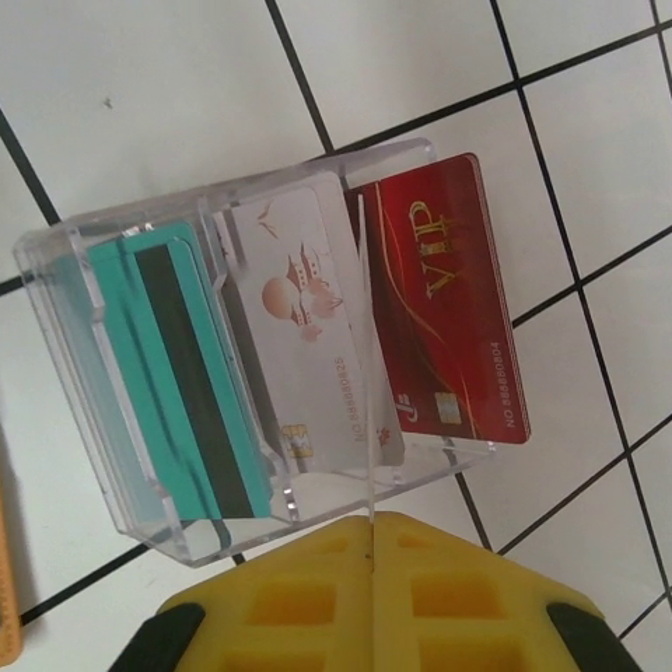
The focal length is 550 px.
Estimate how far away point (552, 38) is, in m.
0.254
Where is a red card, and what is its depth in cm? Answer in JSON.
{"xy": [451, 300], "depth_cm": 16.5}
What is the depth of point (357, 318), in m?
0.157
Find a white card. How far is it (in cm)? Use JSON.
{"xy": [311, 329], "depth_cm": 16.2}
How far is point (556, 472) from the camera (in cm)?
27.8
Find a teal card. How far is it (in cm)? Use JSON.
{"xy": [171, 380], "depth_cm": 16.3}
